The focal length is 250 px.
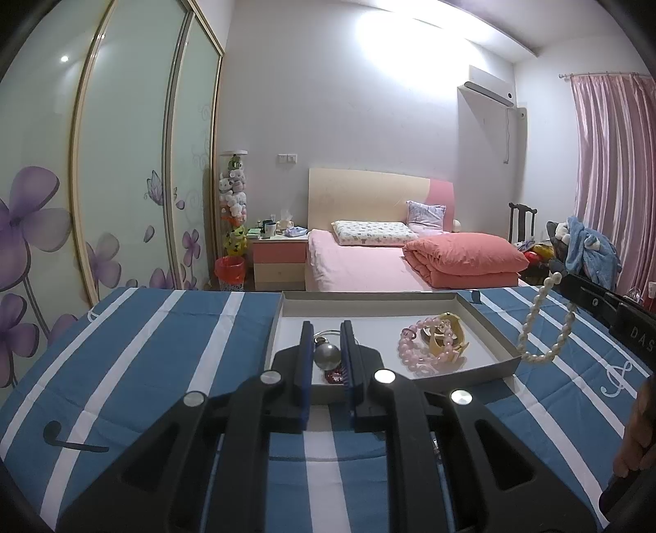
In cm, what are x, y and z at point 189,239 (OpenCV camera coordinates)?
(-99.5, -20.1, 161.7)

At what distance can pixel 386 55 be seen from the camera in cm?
180.9

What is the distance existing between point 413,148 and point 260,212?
1597mm

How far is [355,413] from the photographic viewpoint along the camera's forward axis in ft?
0.214

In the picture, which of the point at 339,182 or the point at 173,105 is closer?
the point at 173,105

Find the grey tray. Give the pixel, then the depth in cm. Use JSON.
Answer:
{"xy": [490, 326], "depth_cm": 32.6}

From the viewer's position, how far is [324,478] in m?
0.154

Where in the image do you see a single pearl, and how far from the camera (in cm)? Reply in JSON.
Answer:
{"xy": [327, 356], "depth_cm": 11.8}

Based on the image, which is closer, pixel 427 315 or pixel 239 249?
pixel 427 315

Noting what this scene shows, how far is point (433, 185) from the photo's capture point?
7.377ft

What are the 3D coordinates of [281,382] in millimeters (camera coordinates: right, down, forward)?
(-14, 36, 73)

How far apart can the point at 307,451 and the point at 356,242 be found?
5.760 ft

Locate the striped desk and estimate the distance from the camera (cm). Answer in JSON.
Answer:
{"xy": [156, 349], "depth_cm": 28.3}

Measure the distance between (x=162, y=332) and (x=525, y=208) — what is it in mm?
3004

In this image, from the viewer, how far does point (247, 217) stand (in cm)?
220.1

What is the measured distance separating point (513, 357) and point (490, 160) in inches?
115.97

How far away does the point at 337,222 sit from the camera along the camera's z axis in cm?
215.3

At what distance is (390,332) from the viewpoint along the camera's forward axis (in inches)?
14.47

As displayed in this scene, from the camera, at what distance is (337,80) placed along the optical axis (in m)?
1.875

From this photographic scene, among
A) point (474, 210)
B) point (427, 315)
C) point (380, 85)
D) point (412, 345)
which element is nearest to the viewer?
point (412, 345)
